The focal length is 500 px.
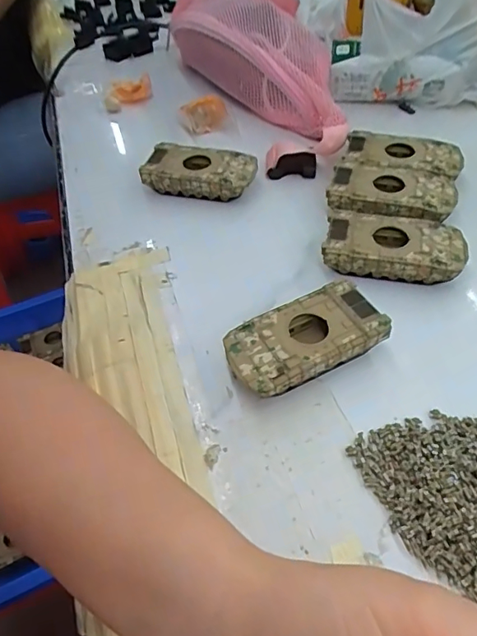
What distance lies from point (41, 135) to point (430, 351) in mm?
761

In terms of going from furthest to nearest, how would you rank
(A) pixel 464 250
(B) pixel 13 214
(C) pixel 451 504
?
1. (B) pixel 13 214
2. (A) pixel 464 250
3. (C) pixel 451 504

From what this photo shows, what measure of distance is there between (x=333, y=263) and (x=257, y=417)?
12.8 centimetres

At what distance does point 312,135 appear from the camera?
0.486 m

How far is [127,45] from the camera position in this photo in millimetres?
627

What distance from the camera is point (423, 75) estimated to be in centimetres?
49.5

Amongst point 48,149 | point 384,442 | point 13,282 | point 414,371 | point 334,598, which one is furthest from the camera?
point 13,282

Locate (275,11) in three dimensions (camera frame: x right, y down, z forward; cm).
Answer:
(4.1, -34.1, 55.6)

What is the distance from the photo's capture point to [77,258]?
1.325 feet

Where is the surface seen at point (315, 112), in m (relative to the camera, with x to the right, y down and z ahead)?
(0.073, -0.196, 0.475)

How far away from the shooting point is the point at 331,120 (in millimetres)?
467

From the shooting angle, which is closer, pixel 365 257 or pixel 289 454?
pixel 289 454

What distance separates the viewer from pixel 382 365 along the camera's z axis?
12.67 inches

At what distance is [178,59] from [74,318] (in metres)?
0.411

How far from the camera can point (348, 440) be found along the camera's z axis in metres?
0.285

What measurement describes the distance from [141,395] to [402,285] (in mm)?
199

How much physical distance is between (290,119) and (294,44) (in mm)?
94

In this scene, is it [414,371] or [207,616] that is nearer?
[207,616]

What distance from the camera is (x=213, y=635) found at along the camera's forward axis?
0.490ft

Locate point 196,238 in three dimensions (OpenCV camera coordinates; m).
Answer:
(-0.034, -0.066, 0.414)

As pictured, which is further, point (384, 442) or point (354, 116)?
point (354, 116)

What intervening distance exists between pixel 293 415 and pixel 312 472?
3.8 cm

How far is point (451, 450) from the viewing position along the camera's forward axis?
26.8cm
